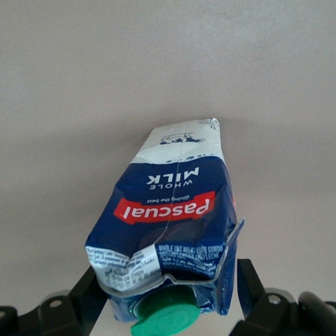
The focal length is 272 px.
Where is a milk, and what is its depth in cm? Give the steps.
Pixel: (167, 223)
Edge pixels: (95, 224), (236, 215)
Size in the image = √((236 - 95)² + (224 - 215)²) = 141 px
Real size ≈ 7.4 cm
Depth = focal length × real size / size in the image = 272 × 7.4 / 141 = 14.3 cm
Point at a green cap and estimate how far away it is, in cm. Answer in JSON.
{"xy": [163, 318], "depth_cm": 12.9}
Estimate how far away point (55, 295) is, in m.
0.112
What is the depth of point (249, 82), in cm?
28.7
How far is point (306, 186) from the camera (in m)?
0.325
